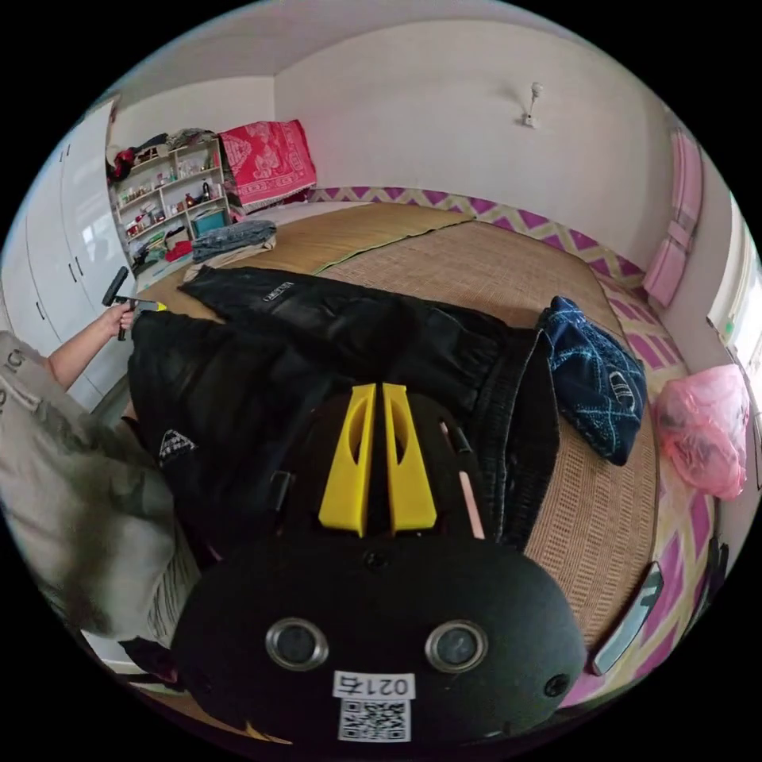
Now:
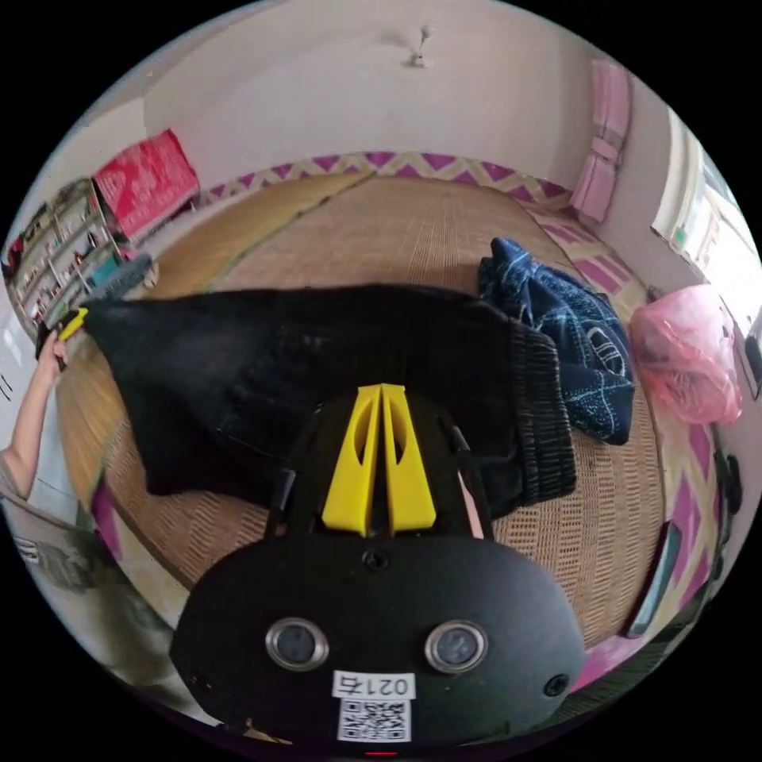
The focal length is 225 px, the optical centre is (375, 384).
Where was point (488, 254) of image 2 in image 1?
[549, 305]
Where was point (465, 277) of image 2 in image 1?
[528, 319]
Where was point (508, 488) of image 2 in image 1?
[519, 436]
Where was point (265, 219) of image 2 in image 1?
[378, 232]
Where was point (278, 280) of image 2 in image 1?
[386, 280]
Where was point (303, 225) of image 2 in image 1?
[410, 247]
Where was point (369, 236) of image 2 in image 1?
[461, 270]
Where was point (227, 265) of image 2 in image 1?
[345, 257]
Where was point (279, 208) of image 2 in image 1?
[390, 226]
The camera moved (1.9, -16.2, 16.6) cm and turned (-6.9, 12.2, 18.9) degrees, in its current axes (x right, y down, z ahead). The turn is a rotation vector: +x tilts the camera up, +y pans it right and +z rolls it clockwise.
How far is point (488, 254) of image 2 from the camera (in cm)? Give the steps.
In image 1: (549, 305)
Lens distortion: too large to triangulate
Estimated depth: about 73.4 cm
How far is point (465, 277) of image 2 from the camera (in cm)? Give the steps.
In image 1: (528, 319)
Lens distortion: too large to triangulate
Estimated depth: about 62.4 cm
